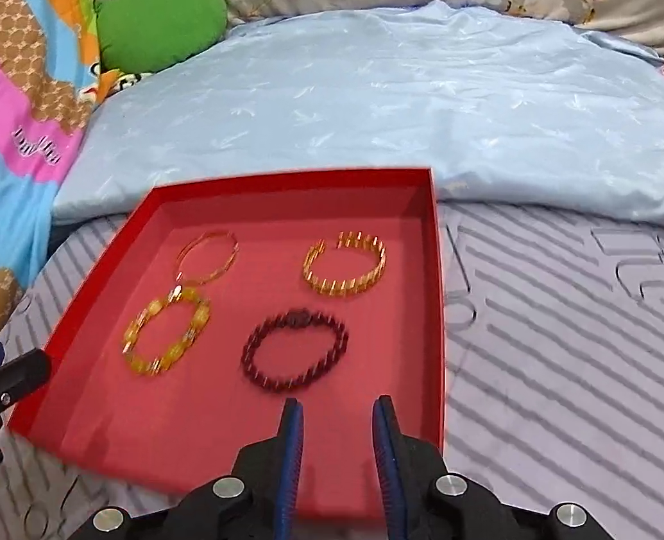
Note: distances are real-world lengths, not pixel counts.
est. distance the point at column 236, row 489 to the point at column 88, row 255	38 cm.
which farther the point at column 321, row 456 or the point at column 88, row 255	The point at column 88, row 255.
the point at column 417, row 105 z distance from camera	41 cm.
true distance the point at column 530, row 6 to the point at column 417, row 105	74 cm.
